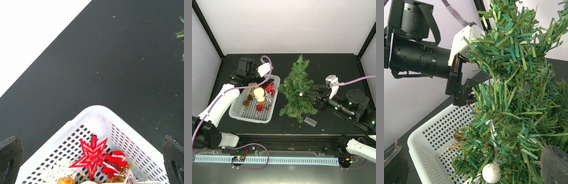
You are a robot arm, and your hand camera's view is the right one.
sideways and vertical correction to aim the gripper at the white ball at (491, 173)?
Right 1.4 cm and down 5.4 cm.
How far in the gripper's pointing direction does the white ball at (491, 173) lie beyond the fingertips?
3.7 cm.
